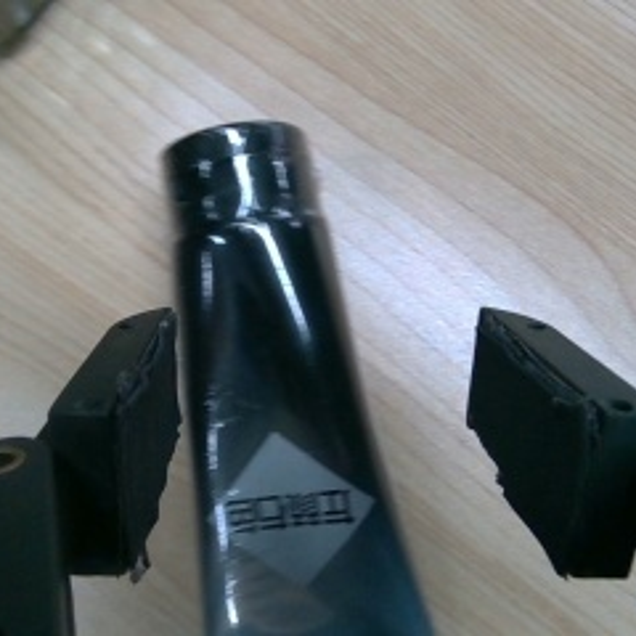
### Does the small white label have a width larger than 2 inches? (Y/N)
N

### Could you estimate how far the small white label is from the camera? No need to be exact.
5 inches

